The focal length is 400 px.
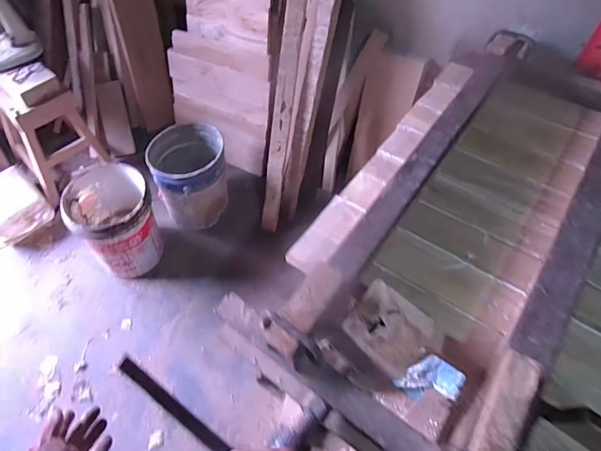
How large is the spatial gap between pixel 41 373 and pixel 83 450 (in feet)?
3.471

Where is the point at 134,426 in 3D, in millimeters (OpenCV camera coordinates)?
(-555, 669, 1263)

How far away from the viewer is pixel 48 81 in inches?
56.77

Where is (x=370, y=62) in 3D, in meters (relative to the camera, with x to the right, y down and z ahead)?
(0.241, -0.591, 1.514)

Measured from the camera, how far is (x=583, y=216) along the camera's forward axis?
839 mm

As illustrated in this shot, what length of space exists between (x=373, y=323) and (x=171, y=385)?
92.0 centimetres

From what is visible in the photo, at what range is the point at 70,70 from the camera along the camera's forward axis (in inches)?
74.04

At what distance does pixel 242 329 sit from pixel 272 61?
114.2 centimetres

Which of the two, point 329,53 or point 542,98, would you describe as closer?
point 542,98

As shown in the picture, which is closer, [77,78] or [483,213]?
[483,213]

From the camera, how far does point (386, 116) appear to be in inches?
63.99

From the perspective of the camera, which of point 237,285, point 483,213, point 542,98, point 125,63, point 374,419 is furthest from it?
point 125,63

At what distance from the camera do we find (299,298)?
2.220 feet

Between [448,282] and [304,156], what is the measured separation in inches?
35.47

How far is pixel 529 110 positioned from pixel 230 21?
1030 millimetres

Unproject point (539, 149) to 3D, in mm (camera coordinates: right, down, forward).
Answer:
(586, -190, 1119)

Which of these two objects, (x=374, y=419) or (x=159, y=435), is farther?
(x=159, y=435)

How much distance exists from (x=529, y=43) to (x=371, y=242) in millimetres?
837

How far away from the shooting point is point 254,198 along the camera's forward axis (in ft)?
5.871

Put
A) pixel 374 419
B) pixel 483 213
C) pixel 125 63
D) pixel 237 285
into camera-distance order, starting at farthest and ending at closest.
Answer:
pixel 125 63
pixel 237 285
pixel 483 213
pixel 374 419

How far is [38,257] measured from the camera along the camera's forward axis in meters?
1.628

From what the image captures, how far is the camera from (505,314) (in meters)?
0.829

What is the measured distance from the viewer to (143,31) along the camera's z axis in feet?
5.715
